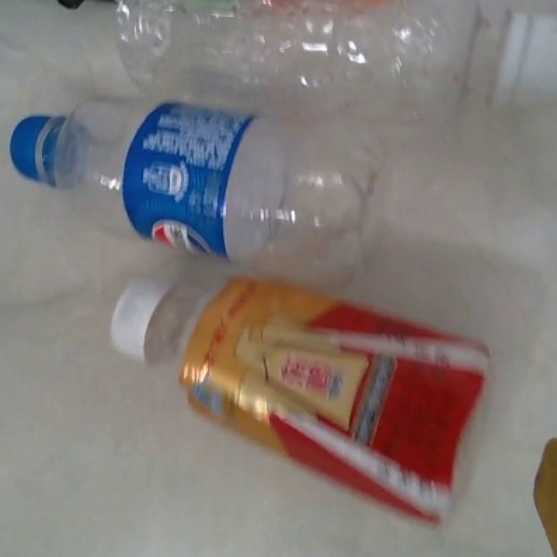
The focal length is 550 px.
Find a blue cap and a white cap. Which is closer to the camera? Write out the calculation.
Blue cap: pixel (32, 141), depth ≈ 23.1 cm
White cap: pixel (542, 42), depth ≈ 17.6 cm
Compare the depths: 17.6 < 23.1
Closer to the camera: white cap
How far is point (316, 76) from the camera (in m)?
0.202
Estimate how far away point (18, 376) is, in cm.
26.4
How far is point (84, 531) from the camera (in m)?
0.244
